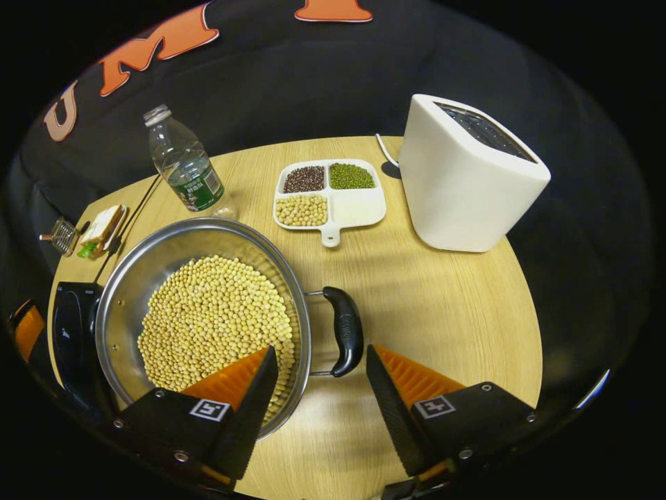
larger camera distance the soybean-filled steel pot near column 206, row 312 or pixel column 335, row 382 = soybean-filled steel pot near column 206, row 312
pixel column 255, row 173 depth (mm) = 395
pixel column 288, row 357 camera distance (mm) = 197
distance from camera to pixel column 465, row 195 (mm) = 193
